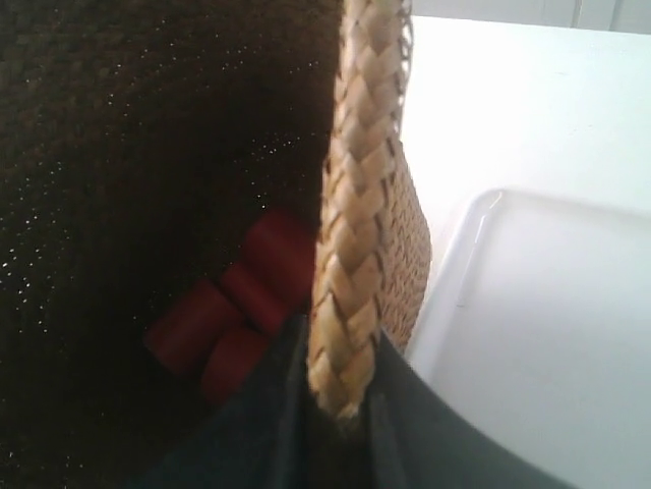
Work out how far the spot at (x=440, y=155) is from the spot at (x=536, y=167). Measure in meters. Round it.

0.08 m.

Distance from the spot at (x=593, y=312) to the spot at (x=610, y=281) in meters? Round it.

0.03 m.

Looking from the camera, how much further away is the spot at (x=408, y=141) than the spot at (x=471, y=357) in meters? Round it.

0.14 m.

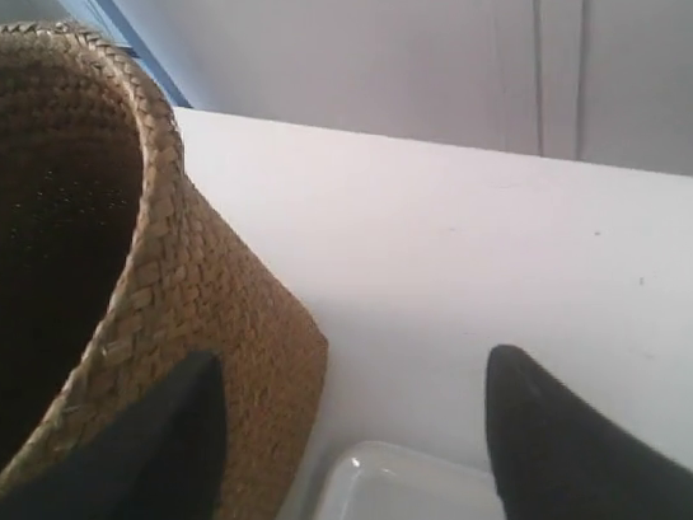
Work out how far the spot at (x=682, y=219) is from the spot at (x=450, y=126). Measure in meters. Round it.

0.78 m.

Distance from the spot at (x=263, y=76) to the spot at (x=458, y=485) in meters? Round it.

1.06 m.

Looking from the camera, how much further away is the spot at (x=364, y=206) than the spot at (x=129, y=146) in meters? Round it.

0.14 m.

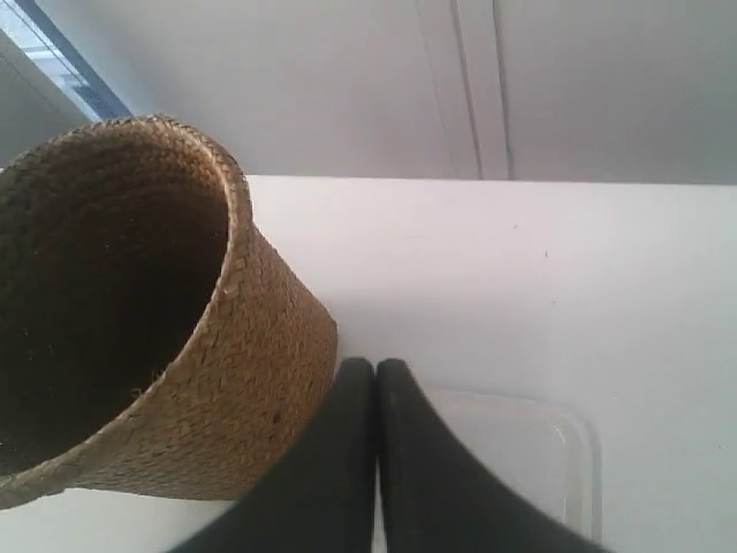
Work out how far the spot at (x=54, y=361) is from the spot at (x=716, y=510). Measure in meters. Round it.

0.49 m.

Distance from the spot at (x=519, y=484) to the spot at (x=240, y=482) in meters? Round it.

0.20 m.

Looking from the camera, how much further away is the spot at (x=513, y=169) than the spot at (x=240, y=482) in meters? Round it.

0.74 m.

